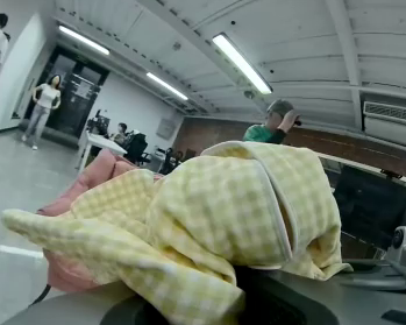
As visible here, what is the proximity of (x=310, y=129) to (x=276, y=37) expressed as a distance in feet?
6.246

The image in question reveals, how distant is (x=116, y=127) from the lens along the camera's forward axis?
15.870 ft

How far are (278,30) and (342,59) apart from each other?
34.05 inches

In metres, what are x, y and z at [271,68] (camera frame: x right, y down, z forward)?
(1.075, -1.538, 2.550)

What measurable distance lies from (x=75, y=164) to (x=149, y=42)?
3.021 m

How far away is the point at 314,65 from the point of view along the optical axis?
201.2 cm

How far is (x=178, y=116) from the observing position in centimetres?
584.5

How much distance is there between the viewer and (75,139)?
15.103ft

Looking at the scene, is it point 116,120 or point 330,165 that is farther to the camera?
point 116,120

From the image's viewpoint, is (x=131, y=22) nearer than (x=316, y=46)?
No

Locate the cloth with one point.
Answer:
(226, 243)

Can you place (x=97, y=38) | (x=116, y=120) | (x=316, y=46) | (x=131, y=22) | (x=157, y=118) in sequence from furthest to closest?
(x=157, y=118)
(x=116, y=120)
(x=97, y=38)
(x=131, y=22)
(x=316, y=46)

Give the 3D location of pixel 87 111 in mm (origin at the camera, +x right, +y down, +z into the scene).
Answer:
(-3347, -1530, 4619)

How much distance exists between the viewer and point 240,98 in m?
4.135

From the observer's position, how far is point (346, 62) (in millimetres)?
1460

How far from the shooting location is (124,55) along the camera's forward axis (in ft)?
12.163

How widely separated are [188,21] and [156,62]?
203.6cm

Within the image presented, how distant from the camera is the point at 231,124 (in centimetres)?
453.2
